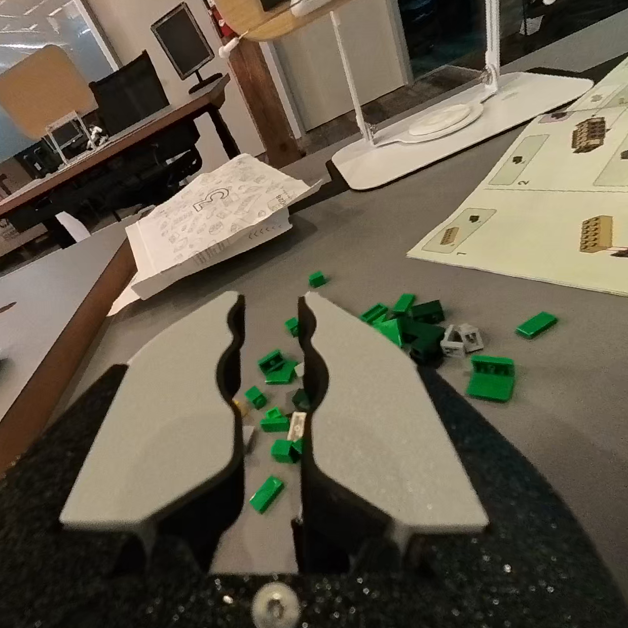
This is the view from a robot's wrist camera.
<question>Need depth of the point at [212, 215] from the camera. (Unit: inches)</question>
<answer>15.2 in</answer>
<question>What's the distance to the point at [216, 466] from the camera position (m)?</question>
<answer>0.069 m</answer>
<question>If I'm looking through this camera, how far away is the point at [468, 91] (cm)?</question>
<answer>51.0 cm</answer>
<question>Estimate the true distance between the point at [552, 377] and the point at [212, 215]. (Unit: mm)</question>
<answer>309 mm</answer>
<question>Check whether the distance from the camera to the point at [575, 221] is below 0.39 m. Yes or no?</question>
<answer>Yes</answer>
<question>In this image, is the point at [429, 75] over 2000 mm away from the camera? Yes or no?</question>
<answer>Yes</answer>
